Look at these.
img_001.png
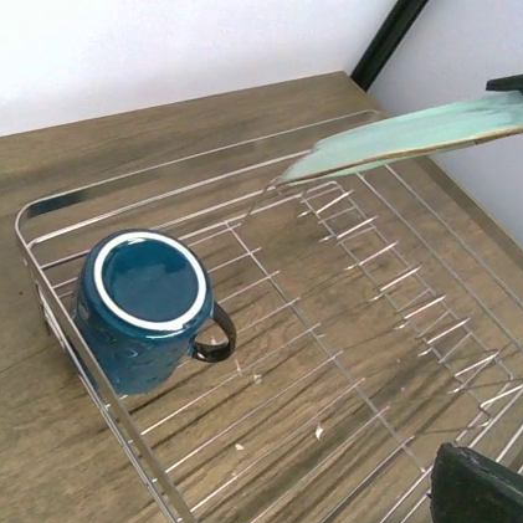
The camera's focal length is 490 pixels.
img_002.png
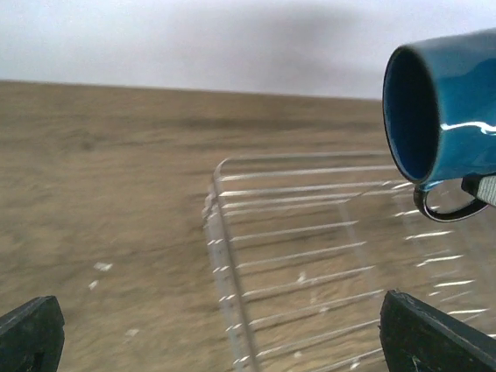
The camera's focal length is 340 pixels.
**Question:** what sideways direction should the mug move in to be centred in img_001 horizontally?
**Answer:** right

